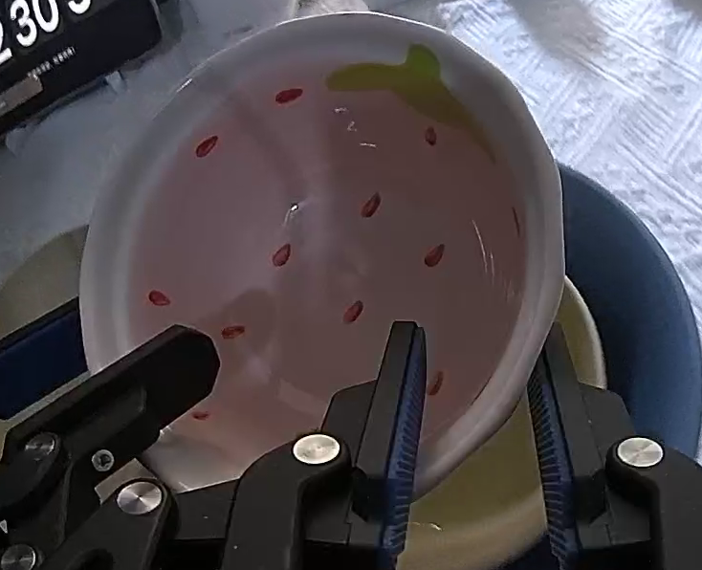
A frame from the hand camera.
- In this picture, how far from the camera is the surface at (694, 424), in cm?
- about 11.6 cm
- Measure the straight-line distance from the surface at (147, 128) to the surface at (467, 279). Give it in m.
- about 0.094 m
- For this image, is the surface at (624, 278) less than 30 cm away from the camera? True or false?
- true
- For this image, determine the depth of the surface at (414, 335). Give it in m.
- about 0.117 m
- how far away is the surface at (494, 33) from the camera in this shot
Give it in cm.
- about 33.6 cm
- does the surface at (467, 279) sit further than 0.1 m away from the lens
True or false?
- true
